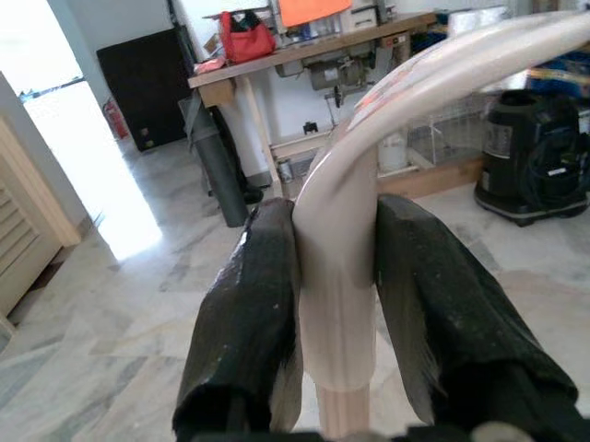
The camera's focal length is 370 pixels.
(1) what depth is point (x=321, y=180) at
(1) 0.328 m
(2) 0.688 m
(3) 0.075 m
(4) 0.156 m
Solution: (3) 0.075 m
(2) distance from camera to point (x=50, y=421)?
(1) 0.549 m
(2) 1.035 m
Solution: (2) 1.035 m
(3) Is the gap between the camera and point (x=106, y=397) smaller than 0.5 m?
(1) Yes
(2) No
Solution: (2) No
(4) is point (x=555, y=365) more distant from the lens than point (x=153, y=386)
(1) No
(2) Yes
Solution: (1) No
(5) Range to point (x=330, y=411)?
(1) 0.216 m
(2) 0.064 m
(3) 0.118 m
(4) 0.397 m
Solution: (3) 0.118 m
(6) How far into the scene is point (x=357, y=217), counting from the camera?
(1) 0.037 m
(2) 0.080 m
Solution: (2) 0.080 m
